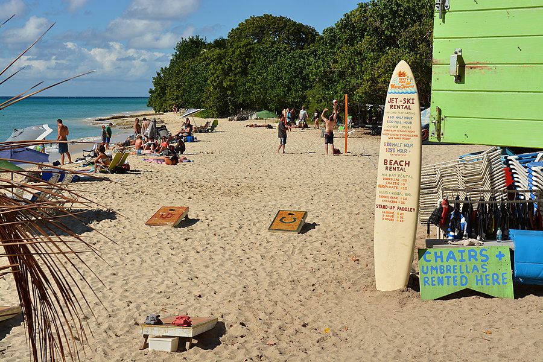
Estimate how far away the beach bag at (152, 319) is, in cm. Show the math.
Edge pixels: (144, 321), (162, 321)
Real span ≈ 22.0 cm
Span in pixels = 162 - 144 = 18 px
Focal length ≈ 490 px
Depth = focal length * real span / span in pixels = 490 * 22.0 / 18 = 598.9 cm
